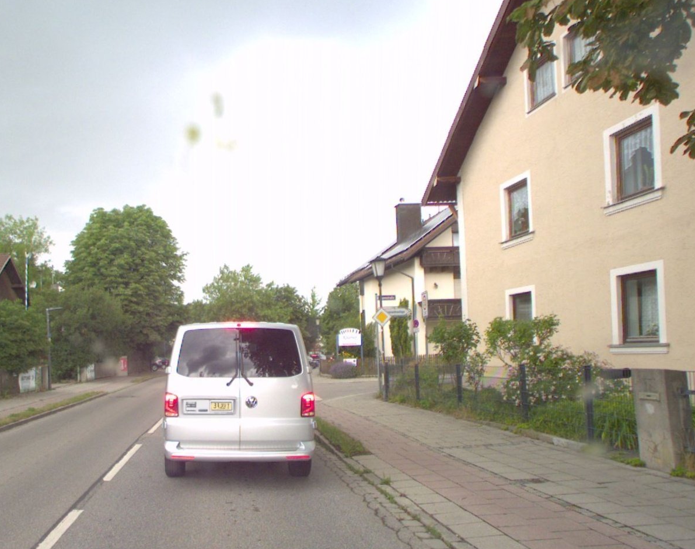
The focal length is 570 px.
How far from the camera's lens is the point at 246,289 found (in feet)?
251

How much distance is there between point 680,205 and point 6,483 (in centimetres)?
1186

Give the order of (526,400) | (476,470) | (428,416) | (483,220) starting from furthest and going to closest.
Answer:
(483,220) > (428,416) > (526,400) > (476,470)

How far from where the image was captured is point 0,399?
56.8 ft

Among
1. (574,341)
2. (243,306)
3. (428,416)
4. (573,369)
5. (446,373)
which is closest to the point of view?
(573,369)

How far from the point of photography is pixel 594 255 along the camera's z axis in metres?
13.8

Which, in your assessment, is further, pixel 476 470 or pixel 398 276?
pixel 398 276

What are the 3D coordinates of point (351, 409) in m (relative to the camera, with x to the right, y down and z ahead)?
(0.00, 3.38, 14.51)

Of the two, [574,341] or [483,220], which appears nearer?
[574,341]

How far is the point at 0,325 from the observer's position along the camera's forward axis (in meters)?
18.5

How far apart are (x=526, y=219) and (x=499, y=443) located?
8.77m

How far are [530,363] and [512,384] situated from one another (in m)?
0.54

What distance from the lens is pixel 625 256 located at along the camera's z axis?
13.0m

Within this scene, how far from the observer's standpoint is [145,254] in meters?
45.1

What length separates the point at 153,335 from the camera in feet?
142

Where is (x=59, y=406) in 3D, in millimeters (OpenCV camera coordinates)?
(-8529, 3790, 15112)

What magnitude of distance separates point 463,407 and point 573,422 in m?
3.43

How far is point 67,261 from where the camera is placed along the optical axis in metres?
43.7

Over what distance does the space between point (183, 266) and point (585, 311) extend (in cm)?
4002

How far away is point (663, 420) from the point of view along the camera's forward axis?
23.5 feet

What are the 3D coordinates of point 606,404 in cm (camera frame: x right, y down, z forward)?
(375, 201, 970)

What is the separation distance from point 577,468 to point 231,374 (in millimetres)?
4293

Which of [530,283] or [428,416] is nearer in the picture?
[428,416]
